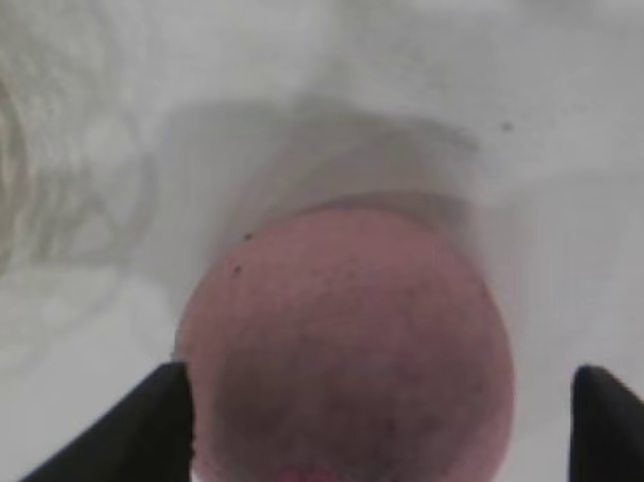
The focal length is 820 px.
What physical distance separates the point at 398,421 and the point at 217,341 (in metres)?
0.04

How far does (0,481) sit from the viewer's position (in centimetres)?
22.7

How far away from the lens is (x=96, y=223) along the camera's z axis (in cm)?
19.7

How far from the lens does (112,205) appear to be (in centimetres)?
19.5

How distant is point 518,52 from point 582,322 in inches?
2.53

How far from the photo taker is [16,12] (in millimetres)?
184

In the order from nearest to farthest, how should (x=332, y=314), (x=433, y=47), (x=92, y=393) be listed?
(x=332, y=314)
(x=433, y=47)
(x=92, y=393)

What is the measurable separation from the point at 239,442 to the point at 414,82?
8.4cm

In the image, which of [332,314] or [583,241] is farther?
[583,241]

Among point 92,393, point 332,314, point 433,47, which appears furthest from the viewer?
point 92,393

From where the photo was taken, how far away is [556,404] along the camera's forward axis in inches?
7.70

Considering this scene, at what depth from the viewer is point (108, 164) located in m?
0.19

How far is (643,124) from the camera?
17.0 cm

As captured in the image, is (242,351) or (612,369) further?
(612,369)

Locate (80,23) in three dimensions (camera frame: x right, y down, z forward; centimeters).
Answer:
(-5.2, -4.8, 18.3)

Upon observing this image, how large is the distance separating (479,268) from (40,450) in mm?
123

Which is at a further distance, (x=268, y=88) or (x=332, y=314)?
(x=268, y=88)

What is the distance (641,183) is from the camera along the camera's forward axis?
0.572ft

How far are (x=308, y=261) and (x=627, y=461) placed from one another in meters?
0.07

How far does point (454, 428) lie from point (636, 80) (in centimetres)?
8.3

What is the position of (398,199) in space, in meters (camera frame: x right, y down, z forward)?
(0.017, -0.009, 0.185)

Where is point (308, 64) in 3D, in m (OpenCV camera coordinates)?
(-0.003, -0.039, 0.179)

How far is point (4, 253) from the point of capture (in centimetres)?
20.3
